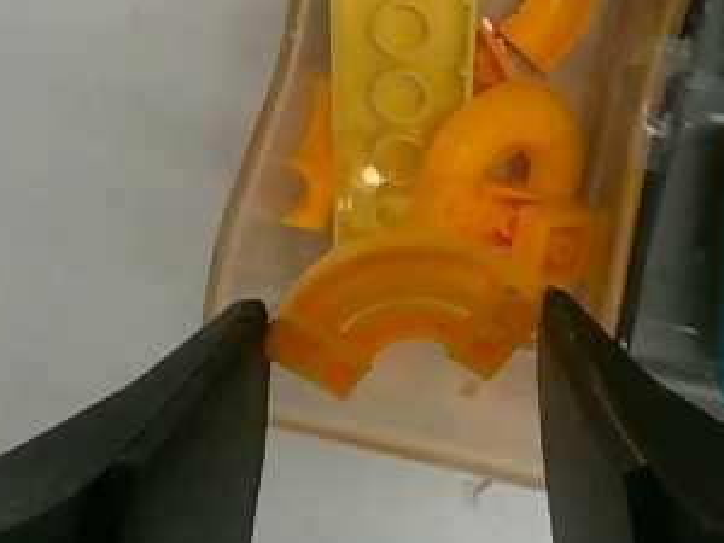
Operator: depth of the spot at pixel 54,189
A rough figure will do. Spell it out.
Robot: Twenty-six centimetres.
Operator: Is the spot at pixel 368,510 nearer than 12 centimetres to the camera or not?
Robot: No.
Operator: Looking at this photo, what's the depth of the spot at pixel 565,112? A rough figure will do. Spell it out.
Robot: Twenty-two centimetres.
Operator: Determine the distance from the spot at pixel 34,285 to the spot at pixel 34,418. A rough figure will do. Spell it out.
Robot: Four centimetres.
